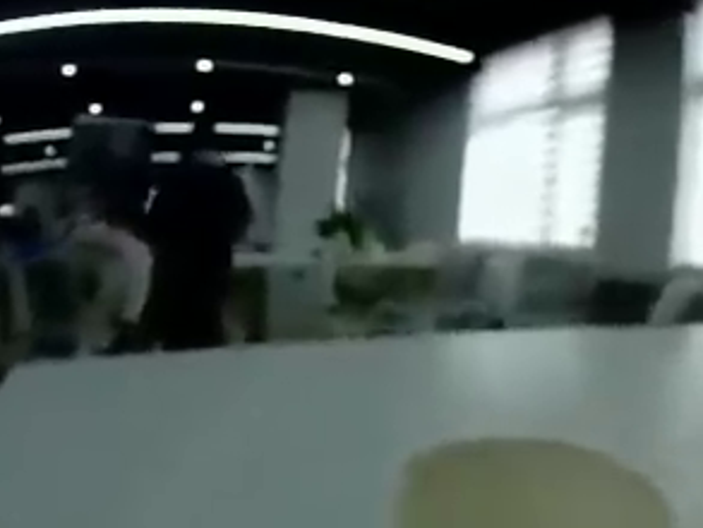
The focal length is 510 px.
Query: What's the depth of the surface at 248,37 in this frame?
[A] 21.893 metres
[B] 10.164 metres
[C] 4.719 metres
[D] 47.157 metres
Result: C
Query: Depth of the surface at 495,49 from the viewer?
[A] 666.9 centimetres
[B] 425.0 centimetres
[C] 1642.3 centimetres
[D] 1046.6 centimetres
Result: B
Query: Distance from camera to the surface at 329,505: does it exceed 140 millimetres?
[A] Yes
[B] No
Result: A
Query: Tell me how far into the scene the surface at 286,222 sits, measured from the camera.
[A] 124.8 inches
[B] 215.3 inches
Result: B
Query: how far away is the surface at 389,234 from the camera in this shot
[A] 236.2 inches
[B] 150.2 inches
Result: A
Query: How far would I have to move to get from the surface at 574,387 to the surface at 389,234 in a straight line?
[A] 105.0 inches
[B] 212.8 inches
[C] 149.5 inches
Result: B
